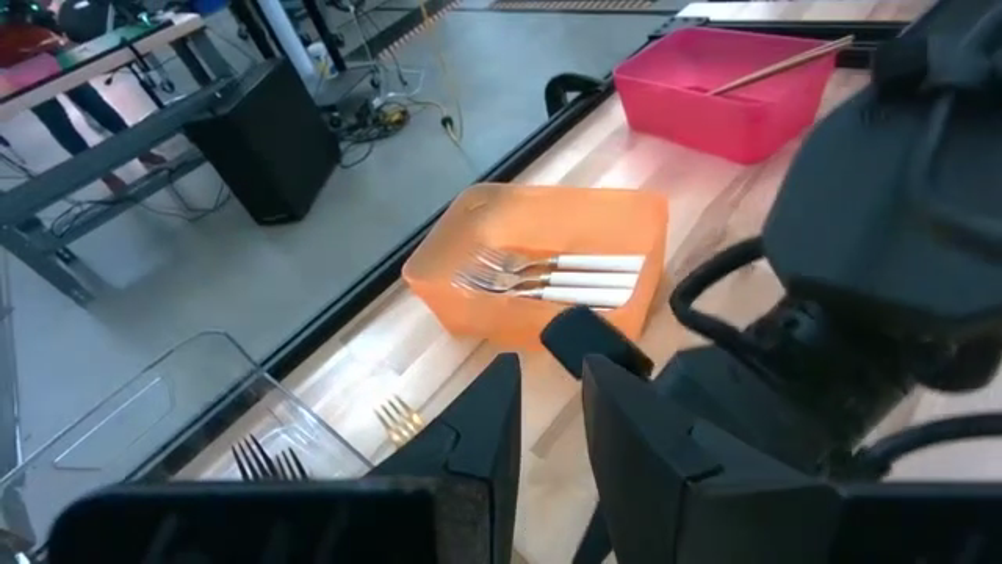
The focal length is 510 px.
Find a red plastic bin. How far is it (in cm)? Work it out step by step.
Position in the image: (739, 124)
Edge pixels: (616, 81), (818, 106)
Apparent span = √((818 - 616)² + (106 - 81)²) = 204 px
Actual span ≈ 19.7 cm
Distance = focal length × actual span / apparent span = 510 × 19.7 / 204 = 49.2 cm
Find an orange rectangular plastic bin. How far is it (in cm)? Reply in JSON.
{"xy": [529, 220], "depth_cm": 46.5}
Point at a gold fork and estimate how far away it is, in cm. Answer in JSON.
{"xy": [398, 415], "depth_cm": 38.6}
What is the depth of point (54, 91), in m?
2.09
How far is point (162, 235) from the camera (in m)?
2.74
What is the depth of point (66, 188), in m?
2.30
